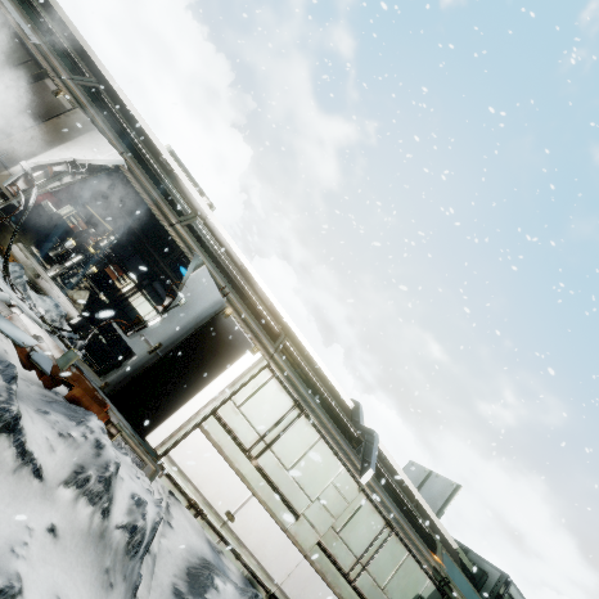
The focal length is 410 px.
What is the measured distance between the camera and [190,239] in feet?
30.1

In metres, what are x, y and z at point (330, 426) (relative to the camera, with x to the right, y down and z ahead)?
(0.78, 2.98, 10.07)

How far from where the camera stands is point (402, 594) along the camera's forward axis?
9.84 m

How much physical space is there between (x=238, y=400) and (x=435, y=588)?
6.68m

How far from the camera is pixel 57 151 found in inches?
294

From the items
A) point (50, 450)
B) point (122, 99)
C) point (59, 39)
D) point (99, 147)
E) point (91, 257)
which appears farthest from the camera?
point (91, 257)

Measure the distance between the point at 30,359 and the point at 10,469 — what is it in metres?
2.00

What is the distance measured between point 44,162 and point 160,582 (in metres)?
6.90

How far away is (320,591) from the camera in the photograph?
360 inches

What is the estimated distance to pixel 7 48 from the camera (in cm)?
759

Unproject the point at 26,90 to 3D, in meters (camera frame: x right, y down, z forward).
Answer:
(-5.18, -4.00, 7.89)

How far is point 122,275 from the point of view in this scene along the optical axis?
16004 mm

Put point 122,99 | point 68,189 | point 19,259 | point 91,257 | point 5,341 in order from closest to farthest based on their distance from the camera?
point 5,341 → point 122,99 → point 19,259 → point 91,257 → point 68,189

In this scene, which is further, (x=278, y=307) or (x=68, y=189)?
(x=68, y=189)

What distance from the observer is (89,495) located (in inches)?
185

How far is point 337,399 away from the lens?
12368 millimetres

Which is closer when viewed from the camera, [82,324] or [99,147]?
[99,147]

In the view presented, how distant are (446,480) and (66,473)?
682 inches

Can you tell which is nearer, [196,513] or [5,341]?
[5,341]

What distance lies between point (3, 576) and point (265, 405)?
5.70m

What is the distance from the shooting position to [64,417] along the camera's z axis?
16.9 ft

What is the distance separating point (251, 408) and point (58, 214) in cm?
1137

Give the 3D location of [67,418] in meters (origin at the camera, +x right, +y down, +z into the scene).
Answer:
(-2.70, 1.36, 5.15)
